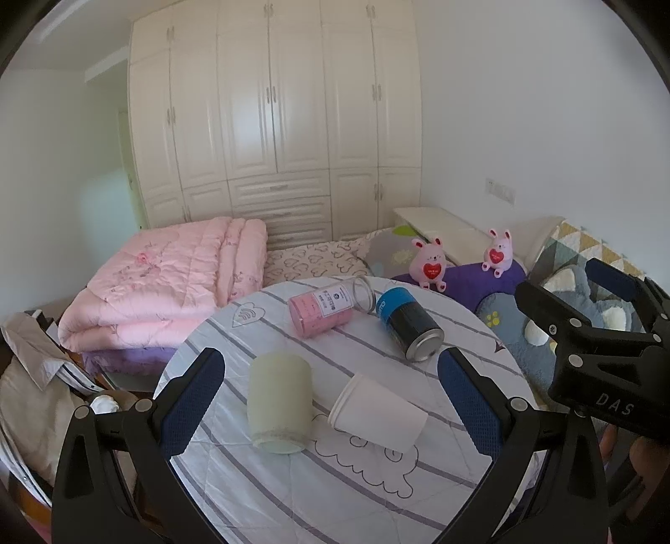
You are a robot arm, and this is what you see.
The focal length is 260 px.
- Please give distance of the black can at pixel column 408, row 324 from the folded pink quilt at pixel column 168, row 285.
- about 886 mm
- How much distance separates the camera from pixel column 258, row 227?
- about 1510 mm
- Would you say the cup at pixel column 379, row 414 or pixel column 255, row 318 is farther from the camera?
- pixel column 255, row 318
- Let me know the depth of the striped counter at pixel column 377, row 494.
- about 188 mm
- Would the pink jar at pixel column 325, row 309 be more than 860 mm from the camera in this shot? Write 1 for yes and 0 for no.
- 0
- Tell me the distance from the viewpoint to the black can at pixel column 408, row 324.
- about 341 mm
- Which has more distance from the camera: the folded pink quilt at pixel column 168, row 285 or the white wardrobe at pixel column 272, row 117?
- the white wardrobe
- Range to pixel column 469, row 177?
- about 1365 mm
